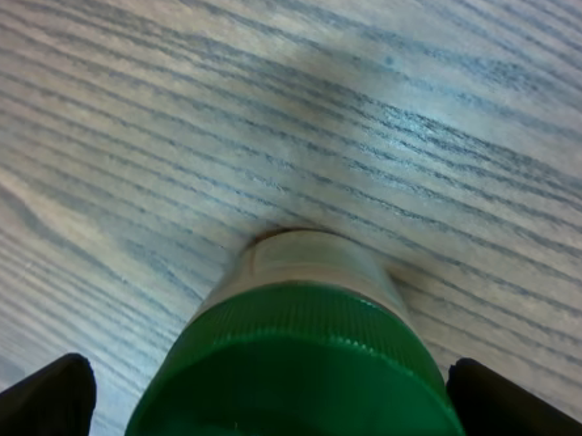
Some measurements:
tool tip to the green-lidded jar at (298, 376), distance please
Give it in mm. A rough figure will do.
Approximately 26 millimeters.

